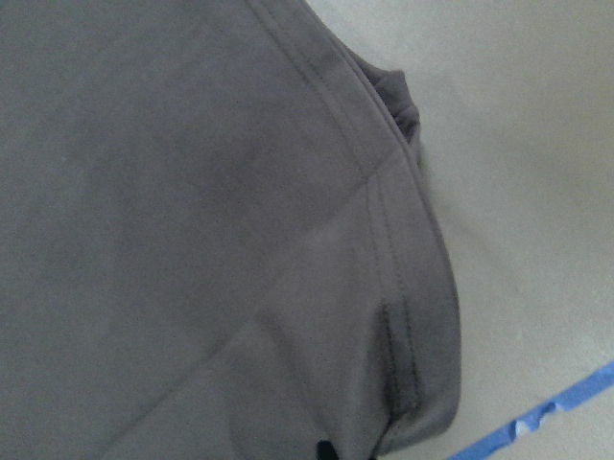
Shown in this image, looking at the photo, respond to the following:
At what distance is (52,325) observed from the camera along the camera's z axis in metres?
0.255

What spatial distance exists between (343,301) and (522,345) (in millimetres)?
89

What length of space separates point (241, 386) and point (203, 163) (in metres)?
0.120

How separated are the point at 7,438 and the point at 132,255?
0.136m

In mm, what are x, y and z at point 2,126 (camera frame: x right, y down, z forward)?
(-175, -59, 252)

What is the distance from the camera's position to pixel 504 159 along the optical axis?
0.210m

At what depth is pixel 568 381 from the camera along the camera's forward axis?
0.698ft

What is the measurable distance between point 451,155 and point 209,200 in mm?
126

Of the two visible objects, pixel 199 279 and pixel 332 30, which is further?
pixel 199 279

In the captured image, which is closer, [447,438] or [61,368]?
[447,438]

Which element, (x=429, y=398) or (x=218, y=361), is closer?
(x=429, y=398)

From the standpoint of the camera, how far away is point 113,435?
0.251 meters

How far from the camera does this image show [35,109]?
0.250m

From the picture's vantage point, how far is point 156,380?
24.5 centimetres

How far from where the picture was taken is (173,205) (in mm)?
242

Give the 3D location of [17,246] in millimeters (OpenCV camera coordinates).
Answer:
(-168, 11, 256)

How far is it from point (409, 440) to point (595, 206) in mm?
143

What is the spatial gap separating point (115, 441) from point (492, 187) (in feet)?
0.805

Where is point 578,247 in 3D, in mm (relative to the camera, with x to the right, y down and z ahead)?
(127, 9, 208)

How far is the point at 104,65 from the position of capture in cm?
24.4

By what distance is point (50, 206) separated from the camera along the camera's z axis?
0.253m
